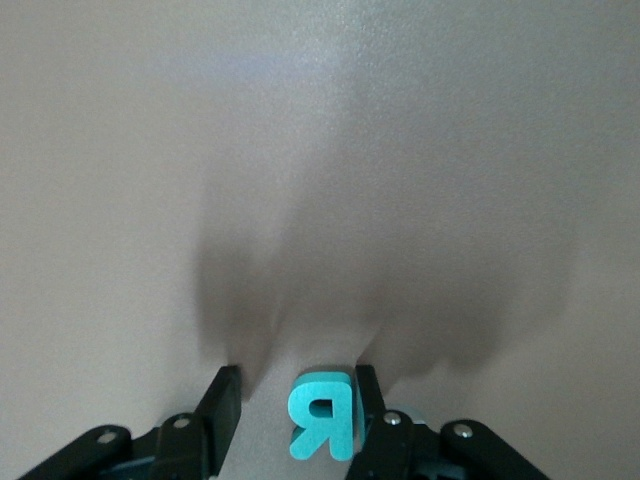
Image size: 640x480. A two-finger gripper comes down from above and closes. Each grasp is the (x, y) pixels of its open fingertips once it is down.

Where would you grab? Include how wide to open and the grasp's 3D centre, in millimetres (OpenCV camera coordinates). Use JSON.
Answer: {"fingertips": [[263, 409], [379, 414]], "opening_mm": 47, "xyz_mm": [0, 69, 155]}

